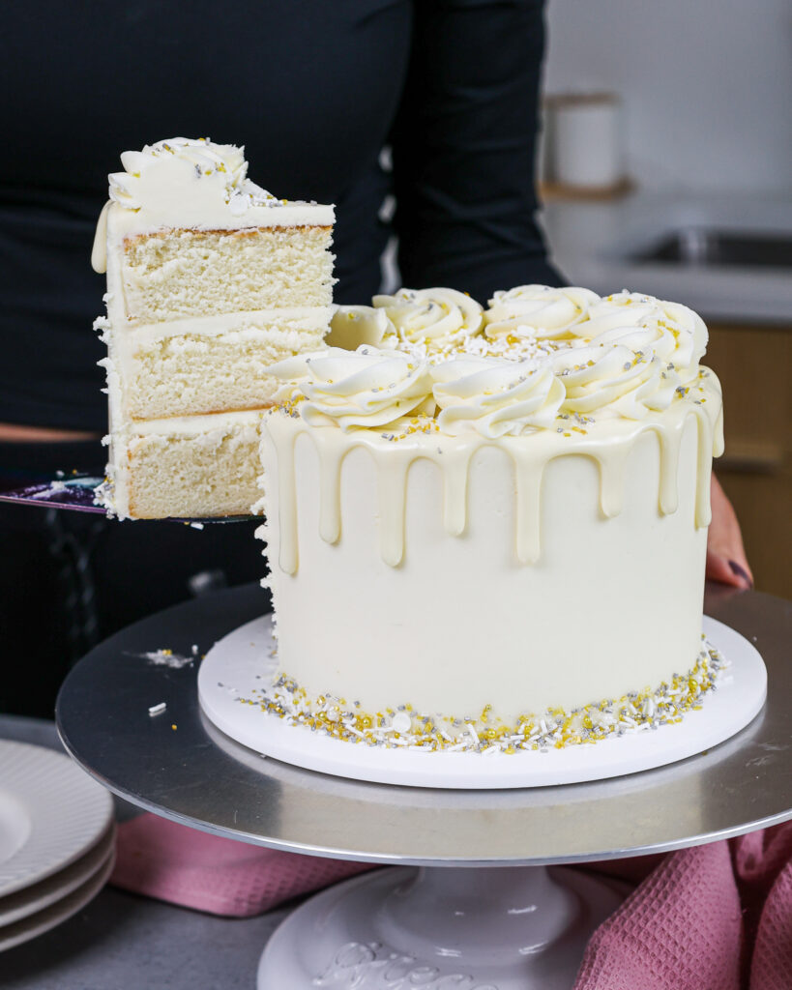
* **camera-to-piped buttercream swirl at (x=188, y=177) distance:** 0.753 m.
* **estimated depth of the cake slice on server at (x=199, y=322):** 0.783 m.
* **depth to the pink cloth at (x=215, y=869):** 0.782 m.
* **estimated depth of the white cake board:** 0.702 m.
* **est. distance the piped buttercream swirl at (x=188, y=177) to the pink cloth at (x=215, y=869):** 0.266 m.
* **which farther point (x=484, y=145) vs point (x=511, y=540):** Point (x=484, y=145).
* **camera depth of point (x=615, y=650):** 0.744 m.
